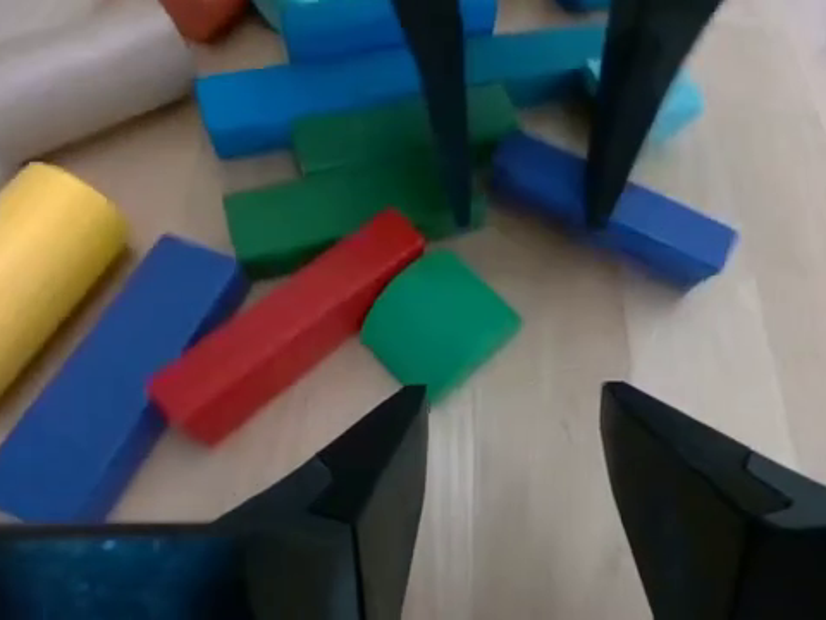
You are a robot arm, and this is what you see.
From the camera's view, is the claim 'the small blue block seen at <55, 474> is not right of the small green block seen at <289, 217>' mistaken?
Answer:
no
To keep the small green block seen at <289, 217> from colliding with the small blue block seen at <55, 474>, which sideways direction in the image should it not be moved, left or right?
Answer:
left
